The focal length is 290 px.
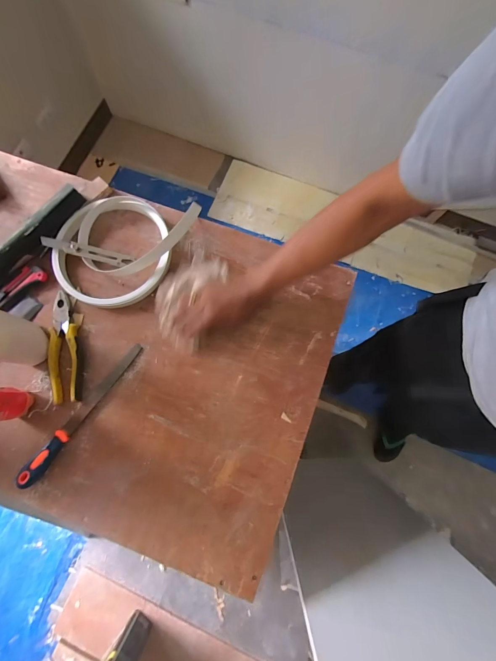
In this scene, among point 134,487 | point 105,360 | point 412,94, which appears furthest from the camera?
point 412,94

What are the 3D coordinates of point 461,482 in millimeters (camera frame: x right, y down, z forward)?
(901, 642, 1236)

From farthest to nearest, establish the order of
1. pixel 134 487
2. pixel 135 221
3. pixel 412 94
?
pixel 412 94 → pixel 135 221 → pixel 134 487

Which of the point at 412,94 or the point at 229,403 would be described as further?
the point at 412,94

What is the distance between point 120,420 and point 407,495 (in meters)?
1.208

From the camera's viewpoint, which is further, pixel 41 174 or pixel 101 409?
pixel 41 174

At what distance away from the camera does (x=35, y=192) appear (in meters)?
0.634

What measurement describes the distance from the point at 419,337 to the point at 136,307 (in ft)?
1.791

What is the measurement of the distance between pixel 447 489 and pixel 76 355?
1481mm

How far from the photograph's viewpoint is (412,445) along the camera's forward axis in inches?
47.94

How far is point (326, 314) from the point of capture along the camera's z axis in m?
0.564

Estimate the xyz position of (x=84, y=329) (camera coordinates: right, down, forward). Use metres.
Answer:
(-0.316, -0.001, 0.565)

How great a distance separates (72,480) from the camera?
50.4 centimetres

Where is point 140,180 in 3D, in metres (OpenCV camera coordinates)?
(-0.556, -0.773, 1.509)

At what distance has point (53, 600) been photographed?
1.114 meters

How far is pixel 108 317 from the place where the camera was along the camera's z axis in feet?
1.867

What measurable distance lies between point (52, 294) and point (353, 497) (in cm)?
119.3

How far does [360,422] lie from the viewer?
1.257 metres

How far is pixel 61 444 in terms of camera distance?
507 mm

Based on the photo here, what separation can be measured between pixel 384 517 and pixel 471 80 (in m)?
1.284

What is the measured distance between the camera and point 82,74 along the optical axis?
139.4 cm

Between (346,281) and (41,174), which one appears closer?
(346,281)

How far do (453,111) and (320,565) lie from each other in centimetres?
114.7
